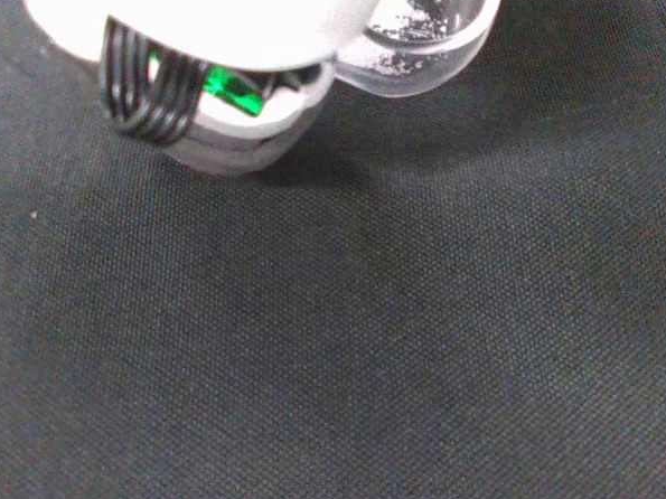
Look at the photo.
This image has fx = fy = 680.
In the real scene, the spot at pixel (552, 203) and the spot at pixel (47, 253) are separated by 85 millimeters, point to point.
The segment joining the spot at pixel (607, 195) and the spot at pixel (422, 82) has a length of 39 millimeters.
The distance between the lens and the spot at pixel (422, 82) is 130 millimeters.
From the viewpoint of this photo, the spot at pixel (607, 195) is 117 millimeters away.
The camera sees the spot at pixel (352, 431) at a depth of 98 millimeters.
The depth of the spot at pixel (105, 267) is 114 millimeters.
